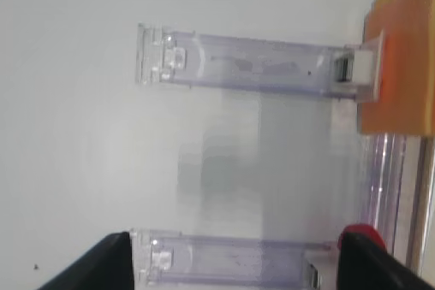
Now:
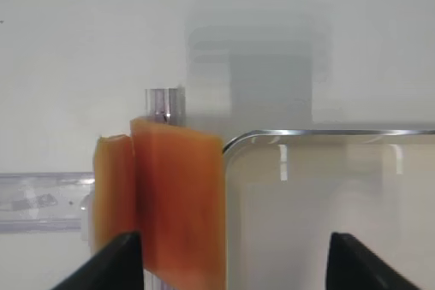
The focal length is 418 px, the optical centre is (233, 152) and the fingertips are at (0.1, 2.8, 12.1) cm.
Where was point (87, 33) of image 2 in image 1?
out of view
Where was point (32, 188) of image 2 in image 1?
[280, 55]
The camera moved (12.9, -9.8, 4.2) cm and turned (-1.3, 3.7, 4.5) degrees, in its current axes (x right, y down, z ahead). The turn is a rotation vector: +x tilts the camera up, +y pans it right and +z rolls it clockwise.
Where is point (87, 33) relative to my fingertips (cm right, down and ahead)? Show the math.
Match in image 1: out of view, so can't triangulate
Estimated depth ≈ 24.6 cm
Right of the camera = (x − centre x) × depth ÷ focal length = (87 − 233) × 24.6 ÷ 418 = -8.6 cm
Down from the camera = (y − centre y) × depth ÷ focal length = (33 − 152) × 24.6 ÷ 418 = -7.0 cm
From the fingertips = (right, down, depth) − fingertips = (-8.6, -7.0, 24.6) − (0.1, 2.8, 12.1) = (-8.7, -9.8, 12.5) cm
Between the fingers? no
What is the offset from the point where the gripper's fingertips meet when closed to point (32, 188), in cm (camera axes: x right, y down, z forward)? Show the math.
Match in image 1: (280, 55)
Lens distortion: small
With the camera's turn undone = (280, 55) rotated by (1.3, -3.7, -4.5) degrees = (245, 43)
Parallax in x = 245 − 32 = 213 px
Pixels from centre = 245 − 233 = 12 px
Depth = (focal length × move right − pixels from centre × move ahead) ÷ parallax = (418 × 12.9 − 12 × 4.2) ÷ 213 = (5392.2 − 50.4) ÷ 213 = 5341.8 ÷ 213 = 25.1 cm
Right of the camera ≈ -11.9 cm
Down from the camera ≈ 2.2 cm
From the fingertips = (right, down, depth) − fingertips = (-11.9, 2.2, 25.1) − (0.1, 2.8, 12.1) = (-12.0, -0.6, 13.0) cm
Between the fingers? no
